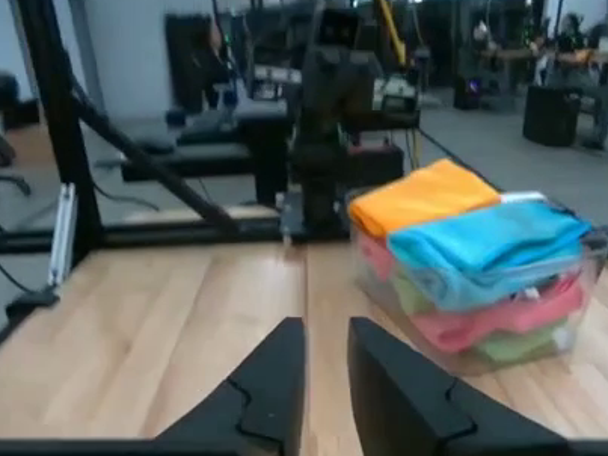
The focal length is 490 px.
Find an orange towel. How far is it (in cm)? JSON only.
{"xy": [442, 191], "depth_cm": 54.6}
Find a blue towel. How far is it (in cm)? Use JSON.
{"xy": [459, 254], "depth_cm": 41.8}
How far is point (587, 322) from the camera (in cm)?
50.1
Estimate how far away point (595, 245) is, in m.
0.437
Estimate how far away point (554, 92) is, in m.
4.741
